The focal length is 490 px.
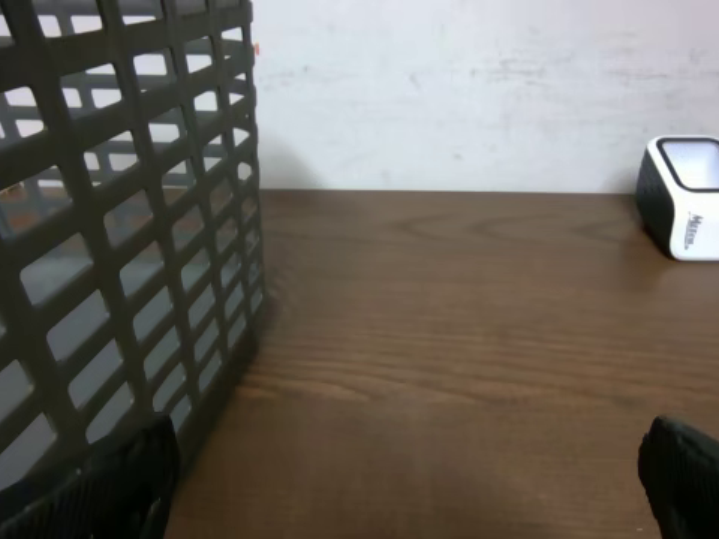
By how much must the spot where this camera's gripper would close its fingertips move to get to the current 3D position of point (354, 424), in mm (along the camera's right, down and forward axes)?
(-11, 64, 215)

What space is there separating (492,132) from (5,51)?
51.2cm

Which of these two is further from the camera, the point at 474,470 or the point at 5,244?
the point at 474,470

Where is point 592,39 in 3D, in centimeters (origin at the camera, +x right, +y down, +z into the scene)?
(25.2, -24.9, 50.1)

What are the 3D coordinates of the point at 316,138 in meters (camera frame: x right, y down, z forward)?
(-0.051, -0.160, 0.603)

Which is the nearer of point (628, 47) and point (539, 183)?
point (628, 47)

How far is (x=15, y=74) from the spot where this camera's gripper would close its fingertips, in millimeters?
136

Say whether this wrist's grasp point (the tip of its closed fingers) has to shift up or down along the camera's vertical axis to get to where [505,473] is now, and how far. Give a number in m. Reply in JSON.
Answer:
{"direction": "down", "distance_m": 0.083}

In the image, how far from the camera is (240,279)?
310 millimetres

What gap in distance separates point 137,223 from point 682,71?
1.880 feet

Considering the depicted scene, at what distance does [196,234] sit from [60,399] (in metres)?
0.099

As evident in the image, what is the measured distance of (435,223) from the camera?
53.7 cm

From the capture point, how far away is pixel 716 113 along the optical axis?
1.700 feet

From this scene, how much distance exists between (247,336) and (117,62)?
20.6 cm

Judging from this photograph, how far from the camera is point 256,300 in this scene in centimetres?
34.8

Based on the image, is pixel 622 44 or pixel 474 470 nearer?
pixel 474 470

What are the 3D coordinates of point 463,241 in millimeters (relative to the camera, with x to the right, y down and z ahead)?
(109, -29, 500)

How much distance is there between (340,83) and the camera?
56.4 centimetres

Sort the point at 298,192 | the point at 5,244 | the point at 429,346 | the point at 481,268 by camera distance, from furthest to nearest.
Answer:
1. the point at 298,192
2. the point at 481,268
3. the point at 429,346
4. the point at 5,244

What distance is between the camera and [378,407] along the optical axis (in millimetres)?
319

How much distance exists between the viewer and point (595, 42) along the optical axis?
50.2 centimetres

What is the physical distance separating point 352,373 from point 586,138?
1.354 feet

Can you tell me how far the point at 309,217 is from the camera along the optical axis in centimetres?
57.0

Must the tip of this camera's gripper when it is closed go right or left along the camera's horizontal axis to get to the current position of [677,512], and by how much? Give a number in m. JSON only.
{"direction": "right", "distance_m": 0.047}

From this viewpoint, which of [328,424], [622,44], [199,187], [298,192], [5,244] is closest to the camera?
[5,244]

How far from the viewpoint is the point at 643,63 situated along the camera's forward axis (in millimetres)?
504

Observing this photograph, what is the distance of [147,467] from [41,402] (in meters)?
0.092
